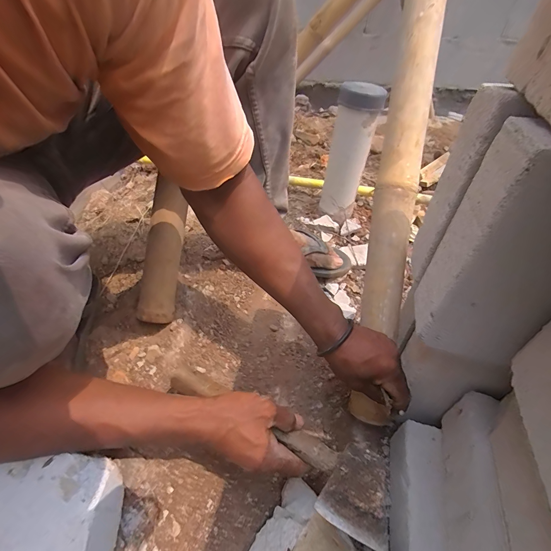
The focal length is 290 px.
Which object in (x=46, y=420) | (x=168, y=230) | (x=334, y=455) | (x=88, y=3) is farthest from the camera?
(x=168, y=230)

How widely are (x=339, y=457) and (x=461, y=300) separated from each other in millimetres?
201

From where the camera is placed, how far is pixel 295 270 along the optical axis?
13.79 inches

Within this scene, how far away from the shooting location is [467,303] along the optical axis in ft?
0.839

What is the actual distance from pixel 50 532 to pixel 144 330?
0.299 metres

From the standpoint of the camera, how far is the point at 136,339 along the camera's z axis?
1.587 feet

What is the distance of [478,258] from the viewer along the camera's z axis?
0.750 feet

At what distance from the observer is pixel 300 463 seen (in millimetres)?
306

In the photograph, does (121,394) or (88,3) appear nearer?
(88,3)

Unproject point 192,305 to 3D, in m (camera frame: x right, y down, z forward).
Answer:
(-0.156, 0.056, 0.552)

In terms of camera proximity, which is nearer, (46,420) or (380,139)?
(46,420)

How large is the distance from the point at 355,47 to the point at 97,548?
173.7cm

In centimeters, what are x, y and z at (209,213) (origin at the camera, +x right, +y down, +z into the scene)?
(-7.6, -7.1, 33.8)

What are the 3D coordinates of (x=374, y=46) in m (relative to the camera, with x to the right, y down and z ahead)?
(0.437, -1.011, 1.290)

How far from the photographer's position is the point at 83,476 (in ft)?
0.862

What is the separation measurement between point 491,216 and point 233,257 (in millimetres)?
261

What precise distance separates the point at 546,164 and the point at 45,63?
0.305 metres

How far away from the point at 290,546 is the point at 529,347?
28.5cm

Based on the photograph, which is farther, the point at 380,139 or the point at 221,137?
the point at 380,139

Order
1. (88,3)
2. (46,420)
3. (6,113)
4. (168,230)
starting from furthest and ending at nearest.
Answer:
(168,230) → (46,420) → (6,113) → (88,3)

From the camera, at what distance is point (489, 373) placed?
0.304 metres

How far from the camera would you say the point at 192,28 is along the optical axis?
18.5 centimetres

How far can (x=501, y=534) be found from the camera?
0.236 meters
